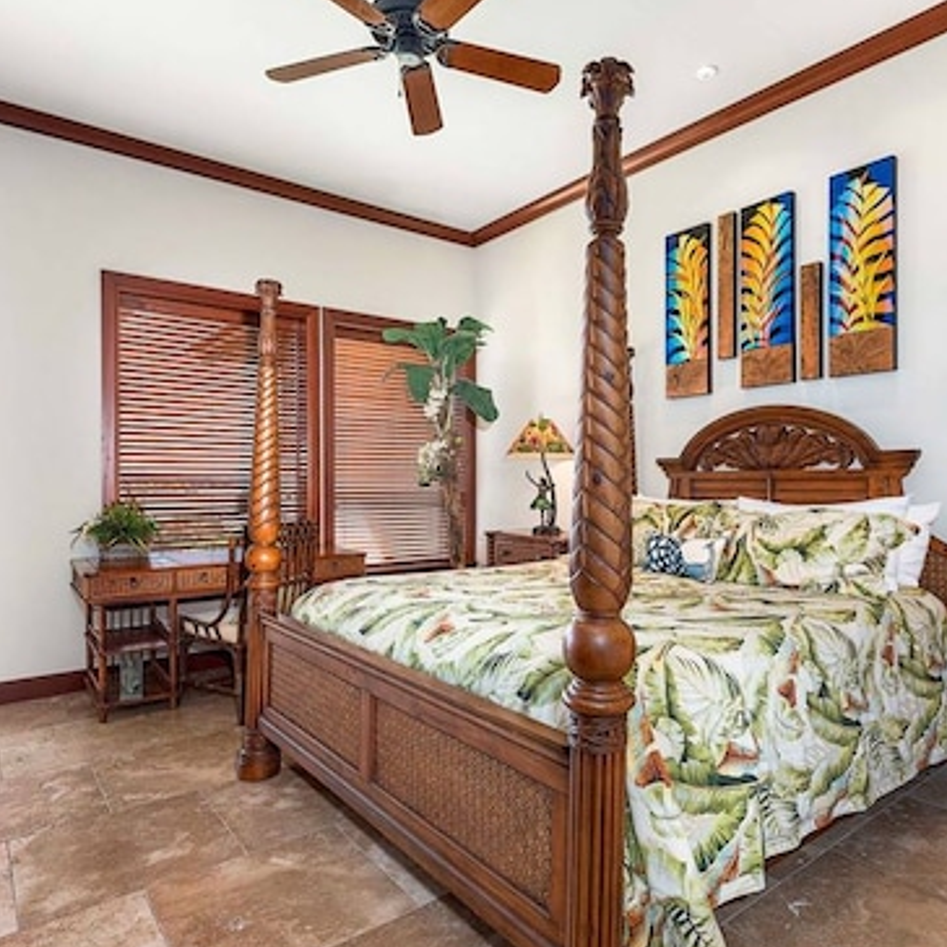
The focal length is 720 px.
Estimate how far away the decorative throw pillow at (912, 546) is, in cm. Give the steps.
Opposite edges: (922, 503), (899, 587)
Physical size ≈ 34.7 cm
Size in the image = √((922 − 899)² + (587 − 503)²) = 87 px
Distance from the camera = focal length × physical size / size in the image = 720 × 34.7 / 87 = 287.2 cm
